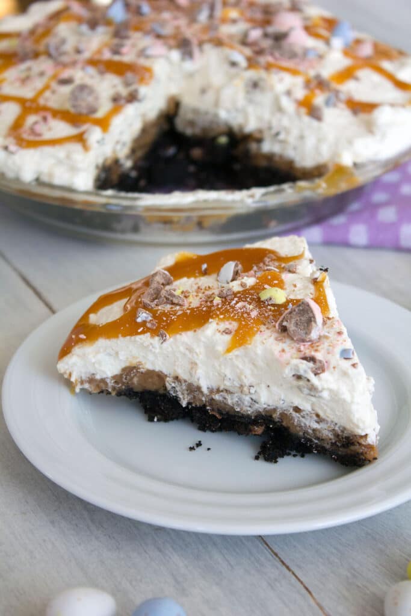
Compute the norm of the vector from the caramel drizzle at (203, 312) to the chocolate crumb at (302, 322). Use centimeters. Number only. Answer: 3.9
Could you check which is nearer to the camera, point (141, 221) or the chocolate crumb at (302, 322)? Answer: chocolate crumb at (302, 322)
I'd like the distance from the camera to point (34, 142). Use centimeters. Number only. Answer: 55.1
Tell me the distance from the viewpoint to the caramel drizzle at (203, 312). Use centimeters. Number only. Answer: 41.2
Need to know if point (180, 221) is further from the camera than the whipped cream topping at (245, 364). Reply YES or NO. Answer: YES
Please report the distance between the lens and point (87, 343). Use centimeters. Number only. Answer: 42.1
